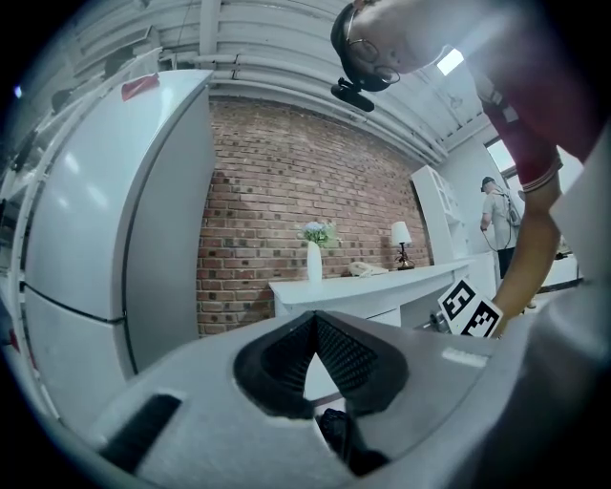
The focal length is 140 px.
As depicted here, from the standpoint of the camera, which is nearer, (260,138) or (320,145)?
(260,138)

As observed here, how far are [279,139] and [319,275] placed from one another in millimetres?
1106

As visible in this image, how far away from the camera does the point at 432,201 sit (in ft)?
4.298

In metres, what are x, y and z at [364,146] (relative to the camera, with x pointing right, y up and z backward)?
(0.650, 1.117, -1.412)

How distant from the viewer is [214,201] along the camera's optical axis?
76.9cm

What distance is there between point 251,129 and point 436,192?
198.0 cm

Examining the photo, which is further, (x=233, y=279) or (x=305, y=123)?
(x=305, y=123)

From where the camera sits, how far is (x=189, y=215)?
19.90 inches

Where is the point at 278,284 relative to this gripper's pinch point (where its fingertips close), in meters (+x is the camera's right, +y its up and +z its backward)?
(-0.152, -0.145, -0.571)

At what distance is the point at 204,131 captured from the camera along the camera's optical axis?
1.552ft

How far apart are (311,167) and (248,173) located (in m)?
0.489

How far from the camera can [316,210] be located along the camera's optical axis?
994 millimetres

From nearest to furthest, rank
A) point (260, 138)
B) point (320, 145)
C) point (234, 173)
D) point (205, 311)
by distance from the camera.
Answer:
point (205, 311) → point (234, 173) → point (260, 138) → point (320, 145)

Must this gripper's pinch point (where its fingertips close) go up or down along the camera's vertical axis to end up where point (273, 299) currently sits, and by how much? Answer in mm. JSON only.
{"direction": "down", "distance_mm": 263}

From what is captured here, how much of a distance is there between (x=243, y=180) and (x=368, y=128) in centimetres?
178.2

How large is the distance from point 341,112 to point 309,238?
1.741m

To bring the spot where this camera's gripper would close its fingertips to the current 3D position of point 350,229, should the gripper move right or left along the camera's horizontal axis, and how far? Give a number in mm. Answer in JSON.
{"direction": "right", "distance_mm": 319}

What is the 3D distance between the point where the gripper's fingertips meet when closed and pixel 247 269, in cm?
74.1

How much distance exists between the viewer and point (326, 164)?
1.133 m

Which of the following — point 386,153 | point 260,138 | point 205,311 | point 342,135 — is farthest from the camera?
point 386,153

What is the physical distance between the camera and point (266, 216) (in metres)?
0.865

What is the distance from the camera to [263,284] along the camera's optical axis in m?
0.774

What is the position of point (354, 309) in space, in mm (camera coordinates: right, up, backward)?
(113, -160, -319)

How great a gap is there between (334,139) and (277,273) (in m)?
1.373

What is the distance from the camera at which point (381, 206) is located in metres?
1.253

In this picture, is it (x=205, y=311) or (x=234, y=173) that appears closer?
(x=205, y=311)

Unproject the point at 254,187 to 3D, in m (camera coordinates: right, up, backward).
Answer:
(-0.348, 0.366, -0.875)
